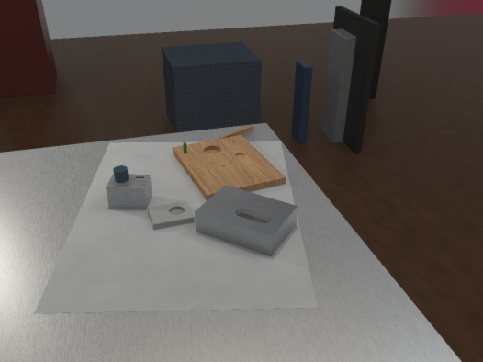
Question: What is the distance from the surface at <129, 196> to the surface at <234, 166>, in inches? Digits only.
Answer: 8.6

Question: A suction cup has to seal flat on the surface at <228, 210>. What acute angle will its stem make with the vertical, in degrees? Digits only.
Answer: 0

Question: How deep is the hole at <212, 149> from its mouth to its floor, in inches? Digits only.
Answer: 0.4

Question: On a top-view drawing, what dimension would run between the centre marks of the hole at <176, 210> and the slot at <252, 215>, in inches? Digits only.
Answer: 5.5

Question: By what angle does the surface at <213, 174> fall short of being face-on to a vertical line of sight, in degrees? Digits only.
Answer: 0

